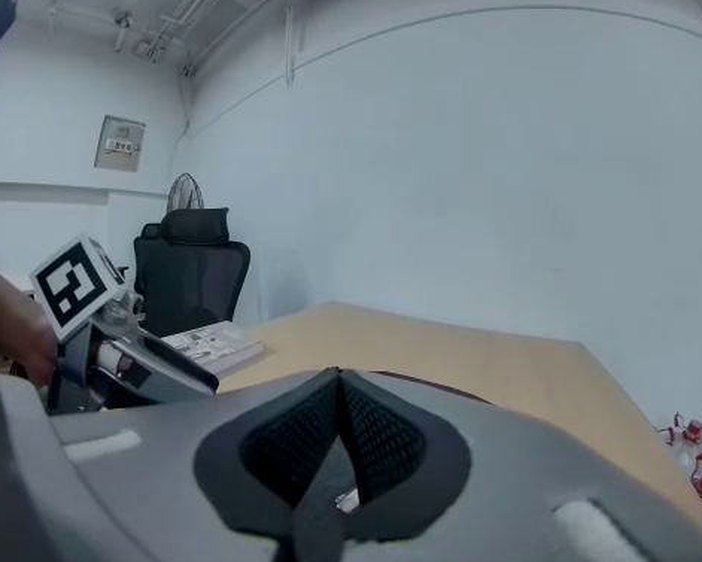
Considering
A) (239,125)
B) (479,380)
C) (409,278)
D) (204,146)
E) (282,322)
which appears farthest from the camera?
(204,146)

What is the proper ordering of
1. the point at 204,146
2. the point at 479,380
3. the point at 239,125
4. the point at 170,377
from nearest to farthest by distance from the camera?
1. the point at 170,377
2. the point at 479,380
3. the point at 239,125
4. the point at 204,146

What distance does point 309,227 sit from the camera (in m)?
1.06

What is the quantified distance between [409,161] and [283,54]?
1.19 meters

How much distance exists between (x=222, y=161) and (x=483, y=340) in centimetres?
188.4

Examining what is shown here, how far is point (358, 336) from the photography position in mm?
656

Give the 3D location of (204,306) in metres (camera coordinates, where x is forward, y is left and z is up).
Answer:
(0.796, 0.576, -0.109)

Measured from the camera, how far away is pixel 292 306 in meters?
1.19

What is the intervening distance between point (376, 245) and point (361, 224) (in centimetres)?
11.1

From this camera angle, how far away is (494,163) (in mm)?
637

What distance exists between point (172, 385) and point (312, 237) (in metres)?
0.96

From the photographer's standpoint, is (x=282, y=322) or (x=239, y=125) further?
(x=239, y=125)

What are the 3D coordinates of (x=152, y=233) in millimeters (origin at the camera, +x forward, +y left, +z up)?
(1711, 1925, 429)

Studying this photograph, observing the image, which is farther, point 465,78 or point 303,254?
point 303,254

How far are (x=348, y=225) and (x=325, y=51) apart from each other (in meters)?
1.01

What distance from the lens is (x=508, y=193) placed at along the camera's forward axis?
2.077ft

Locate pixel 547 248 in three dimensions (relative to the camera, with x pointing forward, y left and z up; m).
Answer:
(0.597, -0.639, 0.093)

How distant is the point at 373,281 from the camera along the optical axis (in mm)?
929

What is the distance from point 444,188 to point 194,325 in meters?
1.09

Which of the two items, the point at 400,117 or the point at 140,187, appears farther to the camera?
the point at 140,187

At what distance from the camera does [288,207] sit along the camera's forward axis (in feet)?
3.65

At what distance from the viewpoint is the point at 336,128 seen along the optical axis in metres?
0.91

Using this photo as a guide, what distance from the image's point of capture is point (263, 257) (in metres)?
1.26
